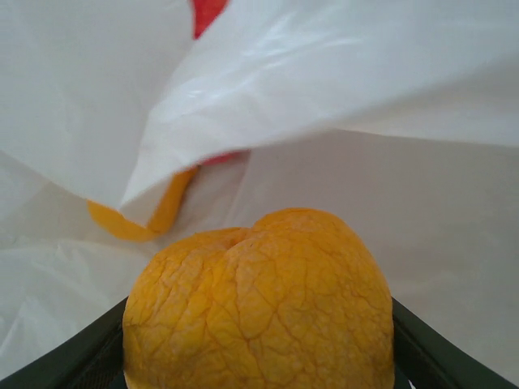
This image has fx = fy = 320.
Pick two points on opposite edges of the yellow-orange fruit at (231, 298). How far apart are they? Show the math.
True span ≈ 6.3 cm
Endpoints: (128, 298), (391, 298)
Apparent span = 391 - 128 = 263 px
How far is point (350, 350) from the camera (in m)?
0.065
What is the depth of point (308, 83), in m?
0.209
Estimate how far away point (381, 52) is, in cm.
18.9
